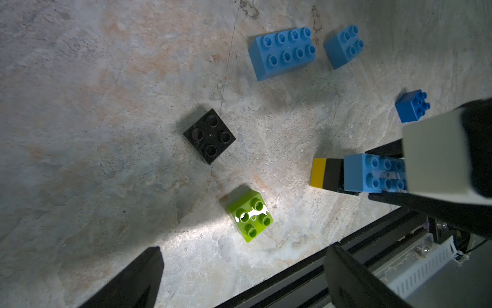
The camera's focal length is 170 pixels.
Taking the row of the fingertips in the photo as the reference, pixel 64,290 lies below it.
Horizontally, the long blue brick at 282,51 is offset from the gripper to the right.
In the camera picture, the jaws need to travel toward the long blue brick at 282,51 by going up.
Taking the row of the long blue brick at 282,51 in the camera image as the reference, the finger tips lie below it.
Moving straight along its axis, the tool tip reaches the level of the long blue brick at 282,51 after 13 cm.
